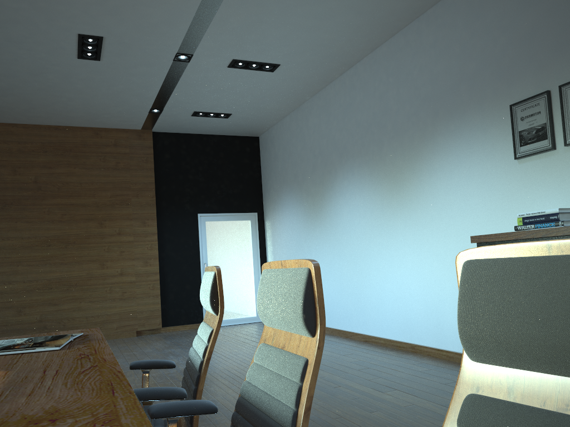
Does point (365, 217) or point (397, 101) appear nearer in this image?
point (397, 101)

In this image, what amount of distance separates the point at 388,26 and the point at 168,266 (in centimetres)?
564

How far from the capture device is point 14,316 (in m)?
7.95

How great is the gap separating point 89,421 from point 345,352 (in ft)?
16.7

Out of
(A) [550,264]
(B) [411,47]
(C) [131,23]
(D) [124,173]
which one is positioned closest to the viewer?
(A) [550,264]

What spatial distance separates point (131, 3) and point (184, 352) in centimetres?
427

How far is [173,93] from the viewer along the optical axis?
23.7 ft

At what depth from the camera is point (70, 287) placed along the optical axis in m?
8.30

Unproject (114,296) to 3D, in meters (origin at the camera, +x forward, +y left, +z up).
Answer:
(8.57, 2.96, -1.04)

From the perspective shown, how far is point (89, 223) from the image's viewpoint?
27.9 ft

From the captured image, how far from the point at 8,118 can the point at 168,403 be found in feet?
25.8

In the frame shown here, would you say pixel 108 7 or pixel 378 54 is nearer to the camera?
pixel 108 7

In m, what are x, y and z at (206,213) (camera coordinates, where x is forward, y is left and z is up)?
(9.42, 1.49, 0.43)

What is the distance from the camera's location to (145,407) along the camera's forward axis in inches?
71.4

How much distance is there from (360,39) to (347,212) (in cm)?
228

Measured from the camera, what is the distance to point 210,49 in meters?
5.88

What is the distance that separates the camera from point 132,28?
5240 mm

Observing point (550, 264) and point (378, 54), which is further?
point (378, 54)

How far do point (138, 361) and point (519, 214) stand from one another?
3.08 m

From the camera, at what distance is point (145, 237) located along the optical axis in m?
8.86

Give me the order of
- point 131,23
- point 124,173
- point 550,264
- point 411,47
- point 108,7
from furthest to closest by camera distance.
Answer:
point 124,173, point 411,47, point 131,23, point 108,7, point 550,264

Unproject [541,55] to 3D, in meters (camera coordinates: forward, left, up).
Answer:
(4.03, -2.10, 1.48)

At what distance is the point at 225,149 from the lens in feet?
31.8
